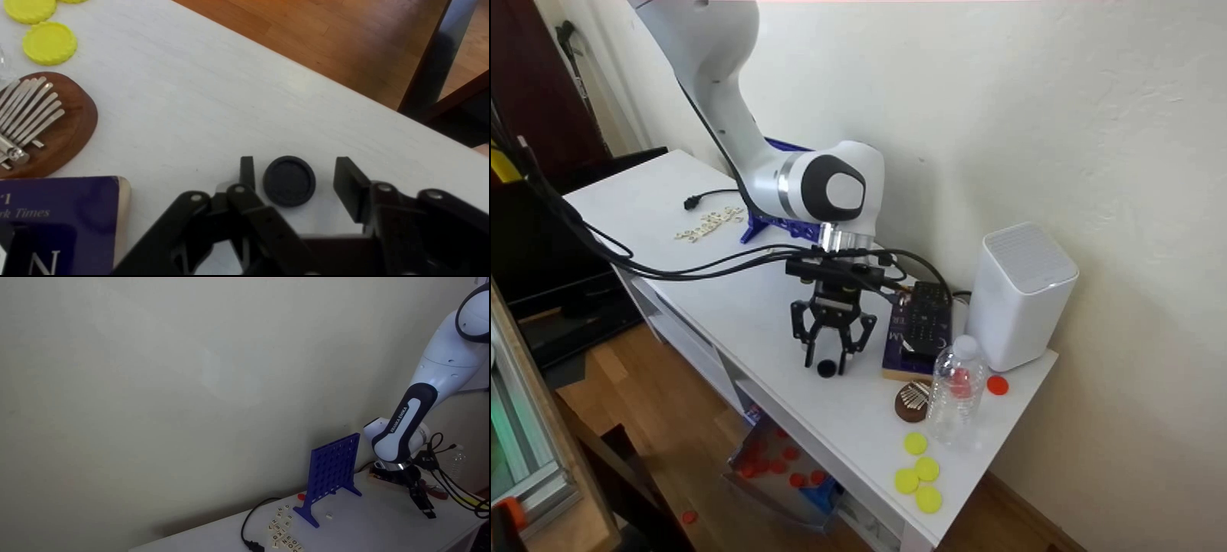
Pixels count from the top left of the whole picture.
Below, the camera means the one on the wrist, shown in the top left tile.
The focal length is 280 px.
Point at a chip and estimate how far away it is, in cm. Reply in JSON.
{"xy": [289, 182], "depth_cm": 16.9}
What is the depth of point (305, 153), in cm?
18.1
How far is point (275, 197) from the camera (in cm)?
16.4
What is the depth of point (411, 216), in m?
0.099
